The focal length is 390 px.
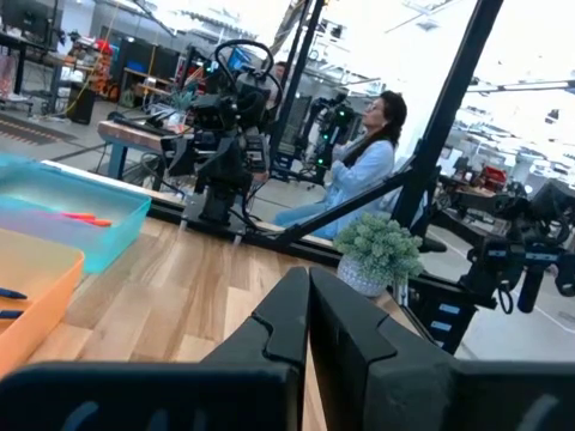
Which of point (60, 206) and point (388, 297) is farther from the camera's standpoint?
point (388, 297)

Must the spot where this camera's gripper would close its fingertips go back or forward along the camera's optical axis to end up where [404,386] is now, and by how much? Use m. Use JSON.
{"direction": "back", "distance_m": 0.059}

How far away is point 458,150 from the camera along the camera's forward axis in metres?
4.696

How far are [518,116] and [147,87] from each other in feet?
13.634

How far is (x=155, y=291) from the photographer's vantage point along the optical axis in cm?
49.6

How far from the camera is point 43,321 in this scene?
331 millimetres

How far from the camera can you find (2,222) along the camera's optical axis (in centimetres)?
45.8

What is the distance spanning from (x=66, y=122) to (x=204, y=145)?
4.959 meters

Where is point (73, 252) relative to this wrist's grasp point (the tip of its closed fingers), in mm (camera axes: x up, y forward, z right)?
(-17, 280, -226)

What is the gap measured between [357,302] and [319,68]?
497.4 centimetres

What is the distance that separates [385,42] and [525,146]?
2.021 m

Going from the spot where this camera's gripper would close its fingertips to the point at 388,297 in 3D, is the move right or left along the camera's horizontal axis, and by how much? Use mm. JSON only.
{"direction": "right", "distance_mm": 183}

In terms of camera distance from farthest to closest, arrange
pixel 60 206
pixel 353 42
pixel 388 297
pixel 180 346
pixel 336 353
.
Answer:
pixel 353 42
pixel 388 297
pixel 60 206
pixel 180 346
pixel 336 353

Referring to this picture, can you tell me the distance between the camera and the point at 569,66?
165.46 inches

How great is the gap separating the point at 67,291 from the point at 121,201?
31.6 centimetres

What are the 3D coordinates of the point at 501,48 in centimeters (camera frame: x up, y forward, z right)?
(183.6, 430.1, 234.7)

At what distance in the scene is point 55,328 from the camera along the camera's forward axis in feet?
1.213

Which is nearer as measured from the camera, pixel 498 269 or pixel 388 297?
pixel 388 297

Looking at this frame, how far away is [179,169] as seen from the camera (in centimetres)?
59.9

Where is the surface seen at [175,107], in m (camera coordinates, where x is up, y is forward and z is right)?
(0.612, 2.180, -0.634)

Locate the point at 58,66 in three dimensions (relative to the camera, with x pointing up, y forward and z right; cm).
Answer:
(172.1, 439.0, -264.7)

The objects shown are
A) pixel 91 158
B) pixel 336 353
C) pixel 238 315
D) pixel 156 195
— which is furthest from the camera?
pixel 91 158

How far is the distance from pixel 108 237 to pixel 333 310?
0.459 metres

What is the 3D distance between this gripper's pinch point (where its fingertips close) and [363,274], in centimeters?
57.7

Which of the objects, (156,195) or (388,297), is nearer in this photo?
(388,297)

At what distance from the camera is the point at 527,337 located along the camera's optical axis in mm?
3430

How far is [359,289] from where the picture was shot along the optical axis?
0.688 meters
